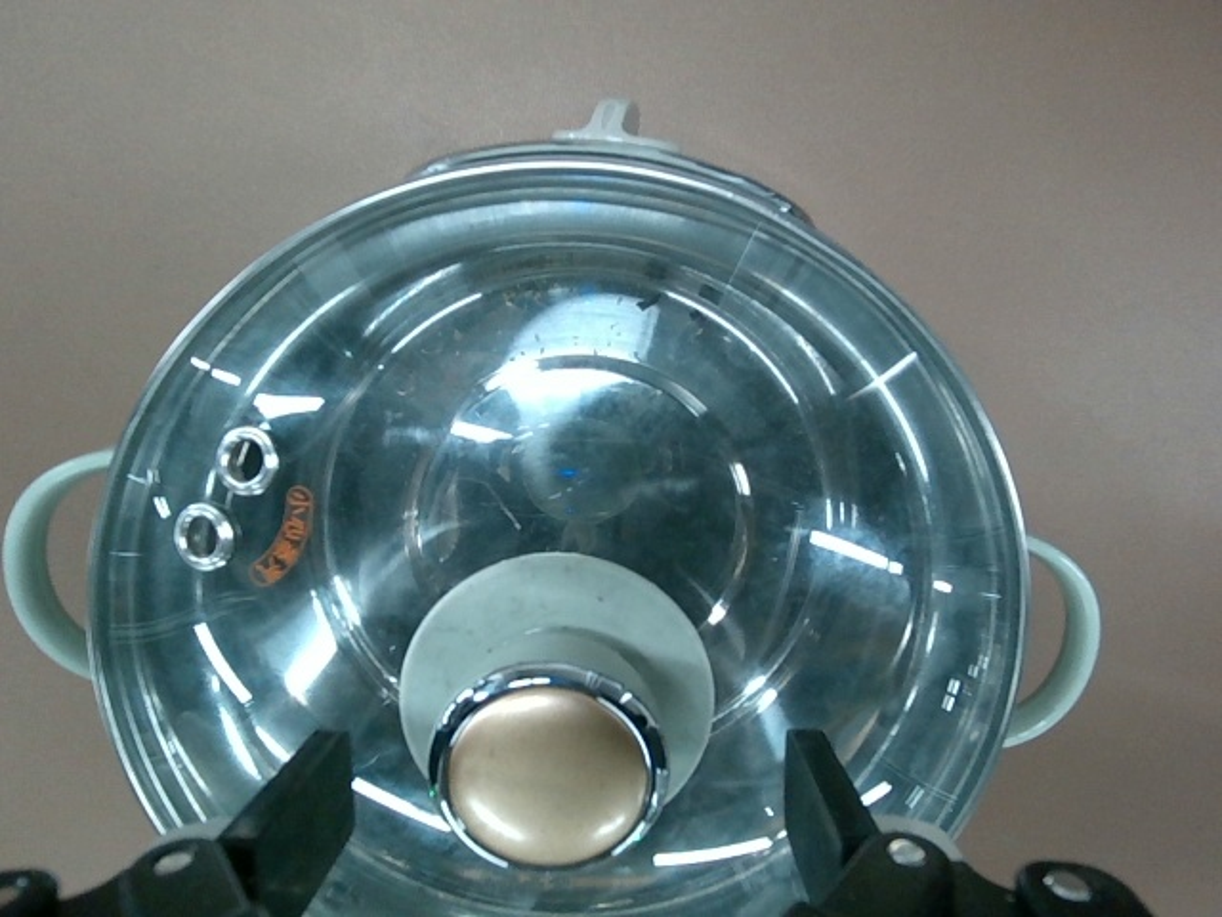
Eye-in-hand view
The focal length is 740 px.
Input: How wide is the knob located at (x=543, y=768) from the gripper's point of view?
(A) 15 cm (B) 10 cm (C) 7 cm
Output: C
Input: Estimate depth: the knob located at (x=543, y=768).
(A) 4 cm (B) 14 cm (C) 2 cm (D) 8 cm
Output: B
